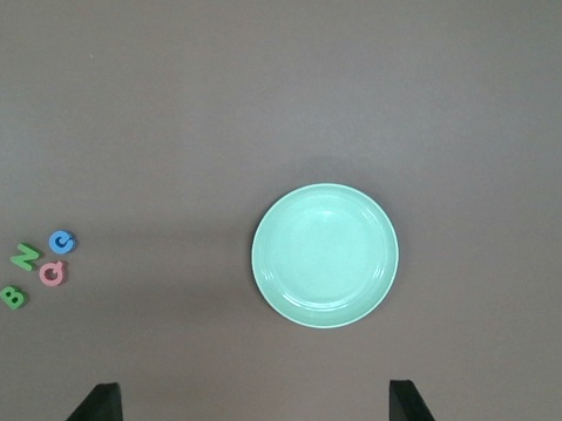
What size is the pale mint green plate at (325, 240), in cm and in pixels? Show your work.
Real size: about 19.9 cm
Opposite edges: (252, 255), (398, 255)
Size in pixels = 398 - 252 = 146 px
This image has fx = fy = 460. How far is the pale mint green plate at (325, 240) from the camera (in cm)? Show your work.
Distance = focal length * real size / size in pixels = 460 * 19.9 / 146 = 62.7 cm
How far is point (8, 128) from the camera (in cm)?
60.9
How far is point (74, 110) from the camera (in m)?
0.609
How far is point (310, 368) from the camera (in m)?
0.656
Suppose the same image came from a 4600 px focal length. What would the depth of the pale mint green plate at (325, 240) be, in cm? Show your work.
Distance = focal length * real size / size in pixels = 4600 * 19.9 / 146 = 627.0 cm
